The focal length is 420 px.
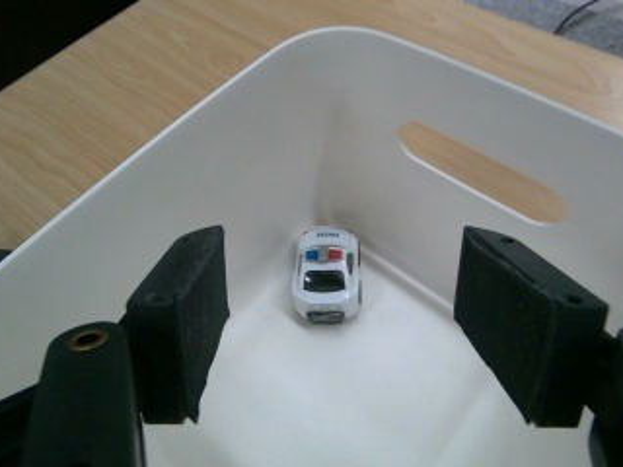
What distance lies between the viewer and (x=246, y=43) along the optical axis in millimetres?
419

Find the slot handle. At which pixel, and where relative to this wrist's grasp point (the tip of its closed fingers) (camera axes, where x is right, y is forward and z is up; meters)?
(481, 170), offset (0.122, 0.210, 0.054)

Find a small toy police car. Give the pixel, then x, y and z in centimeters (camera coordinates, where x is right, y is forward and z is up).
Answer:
(328, 273), at (1.0, 24.7, -2.3)

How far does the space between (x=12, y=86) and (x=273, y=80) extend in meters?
0.367

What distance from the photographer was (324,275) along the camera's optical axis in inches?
9.74

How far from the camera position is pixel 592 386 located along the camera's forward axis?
7.0cm

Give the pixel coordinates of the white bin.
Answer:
(185, 176)

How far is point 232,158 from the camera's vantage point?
19.5cm

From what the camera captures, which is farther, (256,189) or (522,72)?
(522,72)

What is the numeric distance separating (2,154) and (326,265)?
0.318m

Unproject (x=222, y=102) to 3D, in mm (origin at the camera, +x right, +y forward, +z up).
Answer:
(-36, 171, 53)

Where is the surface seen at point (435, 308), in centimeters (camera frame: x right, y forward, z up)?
(7.7, 26.6, -4.7)

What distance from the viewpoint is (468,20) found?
412mm

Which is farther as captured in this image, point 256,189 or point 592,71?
point 592,71

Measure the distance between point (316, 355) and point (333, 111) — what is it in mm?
142

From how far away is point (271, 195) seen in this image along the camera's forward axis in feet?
0.783

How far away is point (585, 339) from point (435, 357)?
0.634 ft

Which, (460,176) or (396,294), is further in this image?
(460,176)

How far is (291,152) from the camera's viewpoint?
227mm

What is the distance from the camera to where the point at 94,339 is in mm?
67
